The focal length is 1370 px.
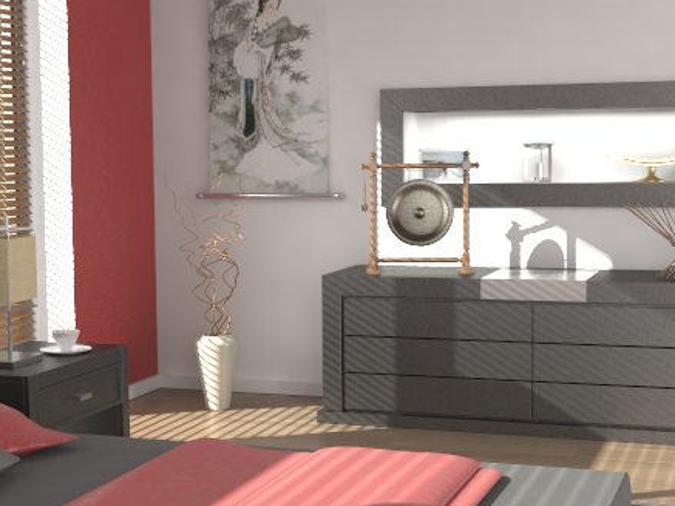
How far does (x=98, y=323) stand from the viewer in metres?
5.84

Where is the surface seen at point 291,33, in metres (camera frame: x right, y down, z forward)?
(-0.21, -0.98, 6.08)

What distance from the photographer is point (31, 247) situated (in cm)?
453

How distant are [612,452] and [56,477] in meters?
2.37

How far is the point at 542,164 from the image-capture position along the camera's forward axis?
19.5 feet

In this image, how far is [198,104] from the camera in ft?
20.5

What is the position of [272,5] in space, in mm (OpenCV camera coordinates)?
(-290, -1102, 6093)

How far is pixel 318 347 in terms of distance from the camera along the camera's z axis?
6.18 m

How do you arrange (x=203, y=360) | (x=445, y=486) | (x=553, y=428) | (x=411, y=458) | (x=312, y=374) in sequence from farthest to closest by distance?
1. (x=312, y=374)
2. (x=203, y=360)
3. (x=553, y=428)
4. (x=411, y=458)
5. (x=445, y=486)

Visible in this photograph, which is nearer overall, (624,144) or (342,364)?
(342,364)

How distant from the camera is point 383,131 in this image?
5.99 metres

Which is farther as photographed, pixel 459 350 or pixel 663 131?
pixel 663 131

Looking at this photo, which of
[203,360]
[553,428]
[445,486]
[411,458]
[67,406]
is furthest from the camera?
[203,360]

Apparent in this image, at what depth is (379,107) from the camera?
6003 millimetres

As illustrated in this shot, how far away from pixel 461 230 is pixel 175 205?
4.07ft

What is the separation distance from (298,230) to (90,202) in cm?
97

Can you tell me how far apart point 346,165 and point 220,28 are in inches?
33.8

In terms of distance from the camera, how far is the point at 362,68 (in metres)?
6.01

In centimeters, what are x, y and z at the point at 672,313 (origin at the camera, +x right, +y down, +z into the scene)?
(124, 23, 515)

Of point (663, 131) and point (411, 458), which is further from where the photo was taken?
point (663, 131)

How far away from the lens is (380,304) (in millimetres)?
5485

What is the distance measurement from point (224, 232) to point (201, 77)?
71cm

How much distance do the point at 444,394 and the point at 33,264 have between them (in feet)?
5.81
